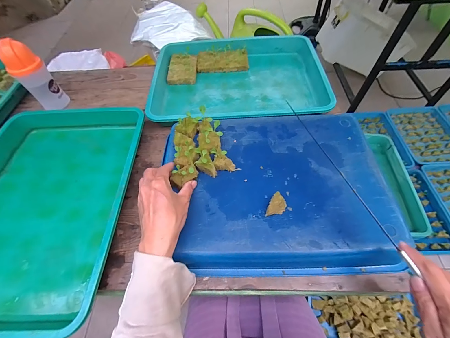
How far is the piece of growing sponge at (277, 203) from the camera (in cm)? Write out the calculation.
Endpoints: (278, 191), (268, 216)
True size ≈ 4.1 cm
Apparent size = √((278 - 268)² + (216 - 191)²) = 27 px
Focal length ≈ 220 px
Distance = focal length · true size / apparent size = 220 · 4.1 / 27 = 33.4 cm
